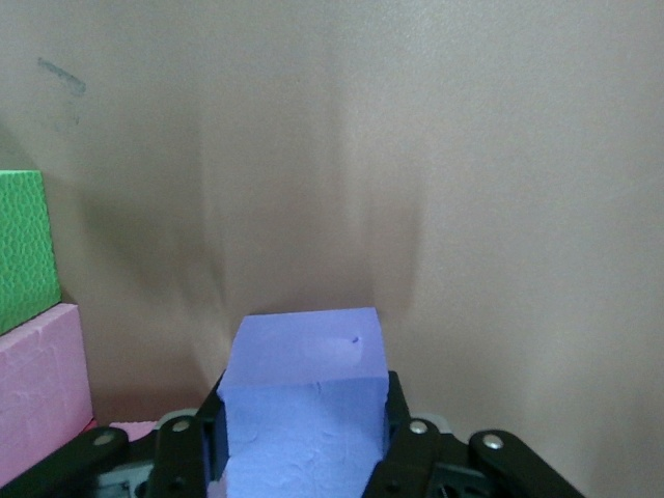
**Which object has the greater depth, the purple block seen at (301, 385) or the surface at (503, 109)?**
the surface at (503, 109)

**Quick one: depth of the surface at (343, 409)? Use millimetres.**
128 mm.

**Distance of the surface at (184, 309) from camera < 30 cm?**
Yes

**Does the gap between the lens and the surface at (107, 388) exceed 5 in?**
Yes

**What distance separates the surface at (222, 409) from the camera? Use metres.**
Estimated at 0.130 m.

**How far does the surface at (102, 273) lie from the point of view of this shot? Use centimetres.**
17.9 cm.

